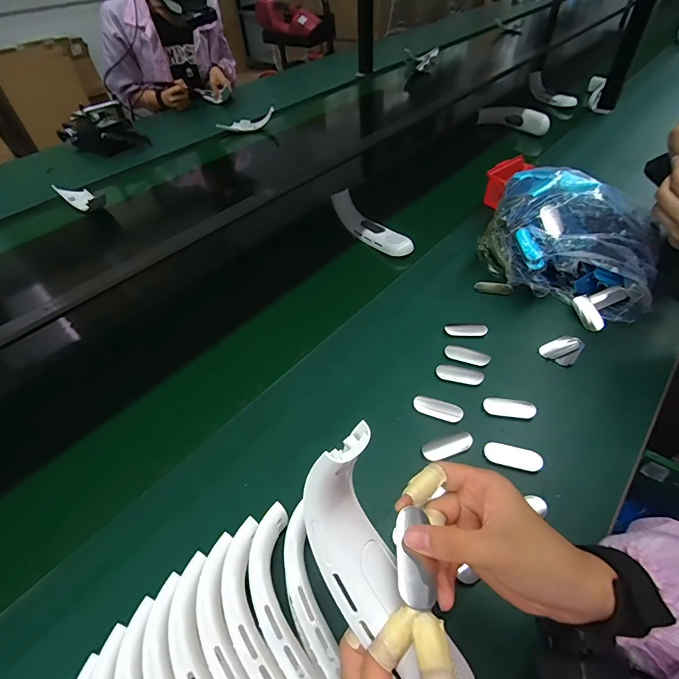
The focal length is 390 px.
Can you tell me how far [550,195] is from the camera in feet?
1.976

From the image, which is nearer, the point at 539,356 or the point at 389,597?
the point at 389,597

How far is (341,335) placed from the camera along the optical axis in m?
0.572

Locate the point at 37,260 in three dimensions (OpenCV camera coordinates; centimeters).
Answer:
(-119.2, -31.3, 153.2)

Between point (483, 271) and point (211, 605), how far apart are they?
0.557m

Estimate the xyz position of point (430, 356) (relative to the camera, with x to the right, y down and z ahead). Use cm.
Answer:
(12.5, 2.3, 53.2)

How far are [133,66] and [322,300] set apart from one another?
1152 mm

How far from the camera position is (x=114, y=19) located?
1.169 m

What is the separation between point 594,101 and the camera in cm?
107.3

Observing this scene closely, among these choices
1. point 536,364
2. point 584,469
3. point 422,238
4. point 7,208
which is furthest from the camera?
point 422,238

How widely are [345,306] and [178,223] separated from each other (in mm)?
1427

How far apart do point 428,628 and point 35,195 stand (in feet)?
4.240

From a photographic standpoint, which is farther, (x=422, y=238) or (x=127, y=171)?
(x=422, y=238)

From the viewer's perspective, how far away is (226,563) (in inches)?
13.20

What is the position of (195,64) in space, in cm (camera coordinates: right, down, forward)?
(-49.7, -95.0, 134.2)

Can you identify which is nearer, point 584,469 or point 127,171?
point 584,469

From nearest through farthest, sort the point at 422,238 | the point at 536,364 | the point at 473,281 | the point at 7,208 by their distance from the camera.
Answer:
1. the point at 536,364
2. the point at 473,281
3. the point at 7,208
4. the point at 422,238

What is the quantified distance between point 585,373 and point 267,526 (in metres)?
0.425

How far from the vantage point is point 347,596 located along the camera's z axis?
234 millimetres

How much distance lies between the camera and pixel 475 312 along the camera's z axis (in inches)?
22.62

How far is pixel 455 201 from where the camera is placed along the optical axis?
64.63 inches

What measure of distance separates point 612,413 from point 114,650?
1.778 feet

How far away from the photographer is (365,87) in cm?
149.9
